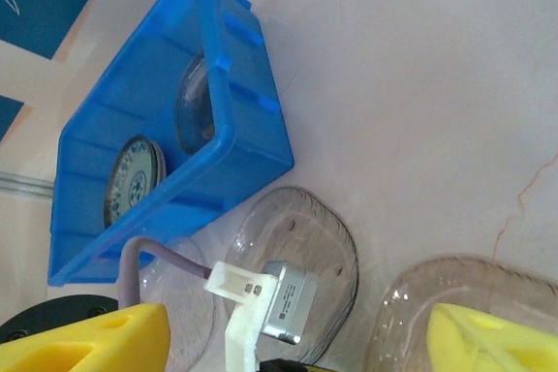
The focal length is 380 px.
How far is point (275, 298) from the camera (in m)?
0.21
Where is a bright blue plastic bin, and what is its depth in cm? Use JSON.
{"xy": [200, 15], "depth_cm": 34.8}
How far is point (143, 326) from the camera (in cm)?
8.0
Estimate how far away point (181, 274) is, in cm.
44.6
